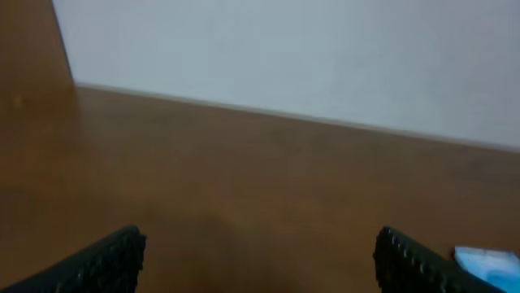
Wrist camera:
1. Would a 29 cm advance of the TCP along its approach vector fall short of the phone at pixel (491, 264)?
no
2. Give the up/down error between the gripper's forward axis and the phone at pixel (491, 264), measured in the wrist camera view. Use centimeters.
down by 17.8 cm
3. how much do we shift the wrist sideways to center the fingers on the phone at pixel (491, 264)
Use centimeters.
right by 26.1 cm
